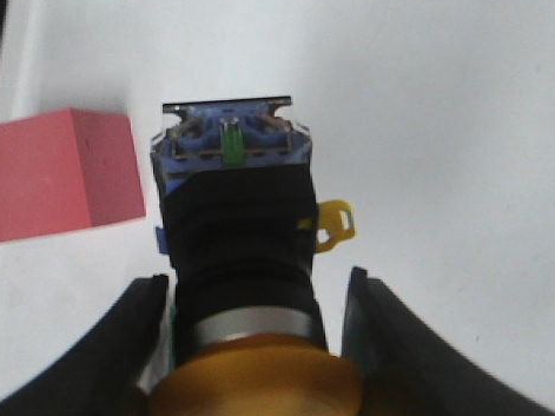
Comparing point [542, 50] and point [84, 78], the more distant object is point [84, 78].
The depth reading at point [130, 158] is 0.32 m.
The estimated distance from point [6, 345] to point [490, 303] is 0.28 m.
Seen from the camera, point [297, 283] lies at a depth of 0.11 m.
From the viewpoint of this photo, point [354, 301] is 0.12 m away.
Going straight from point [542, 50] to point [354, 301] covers 0.21 m.
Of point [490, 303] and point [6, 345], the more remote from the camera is point [6, 345].
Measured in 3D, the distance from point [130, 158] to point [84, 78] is 0.06 m.
